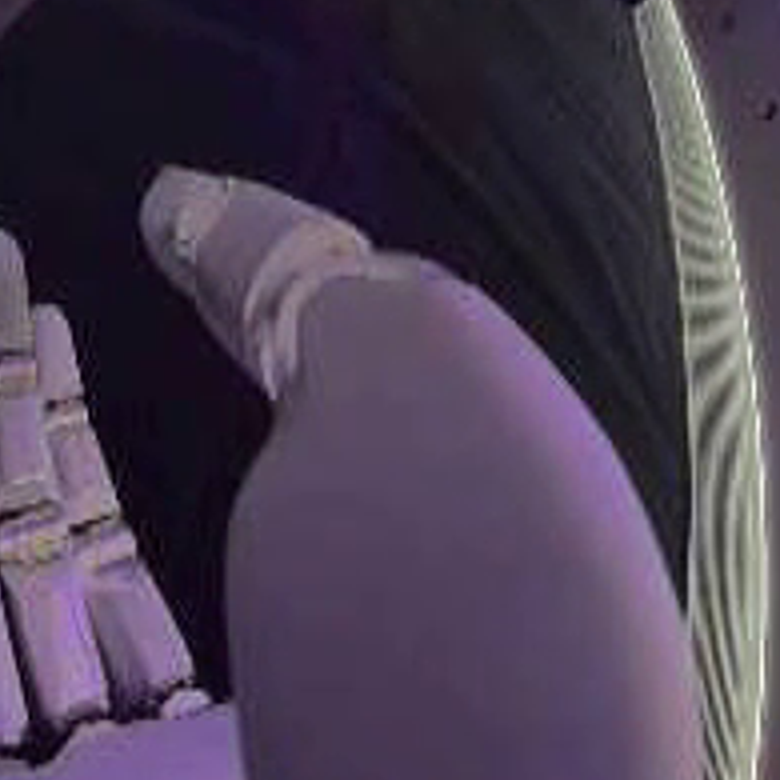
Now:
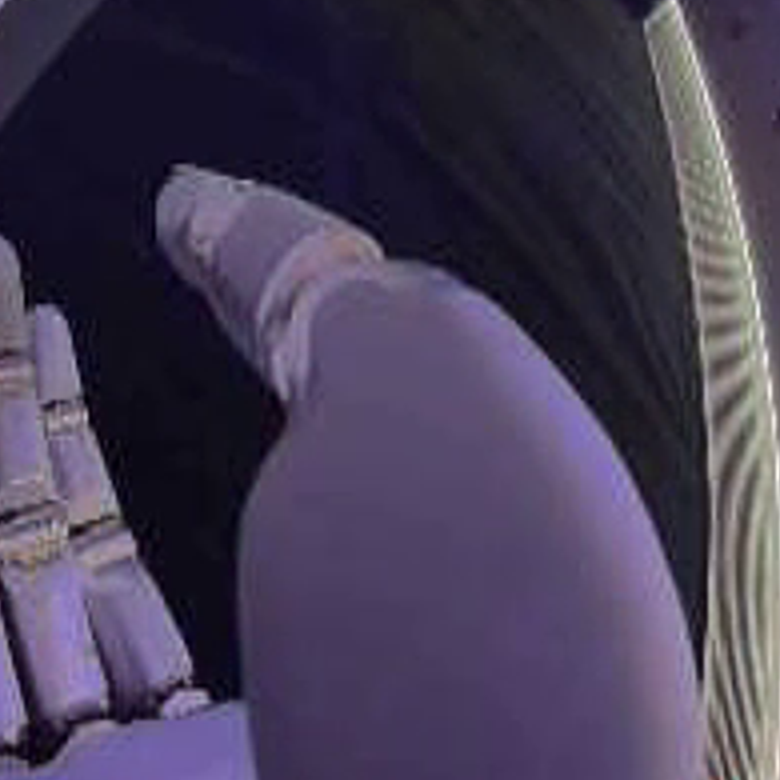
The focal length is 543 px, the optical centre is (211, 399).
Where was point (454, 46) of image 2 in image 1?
[441, 25]
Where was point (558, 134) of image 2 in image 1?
[544, 117]
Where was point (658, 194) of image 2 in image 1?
[644, 183]
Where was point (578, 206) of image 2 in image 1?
[563, 190]
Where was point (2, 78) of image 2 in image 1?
out of view
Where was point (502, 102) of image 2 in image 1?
[488, 83]
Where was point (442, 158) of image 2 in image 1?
[426, 136]
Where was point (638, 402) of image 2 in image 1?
[620, 388]
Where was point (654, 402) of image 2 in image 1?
[636, 389]
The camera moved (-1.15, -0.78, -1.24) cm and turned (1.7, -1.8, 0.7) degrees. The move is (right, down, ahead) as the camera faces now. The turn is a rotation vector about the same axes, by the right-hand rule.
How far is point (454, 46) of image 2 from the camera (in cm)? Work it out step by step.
Match in image 1: (441, 25)
Lens distortion: too large to triangulate
Depth by eye ≈ 109.8 cm
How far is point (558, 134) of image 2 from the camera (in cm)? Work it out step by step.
Match in image 1: (544, 117)
Lens distortion: too large to triangulate
Depth by eye ≈ 121.5 cm
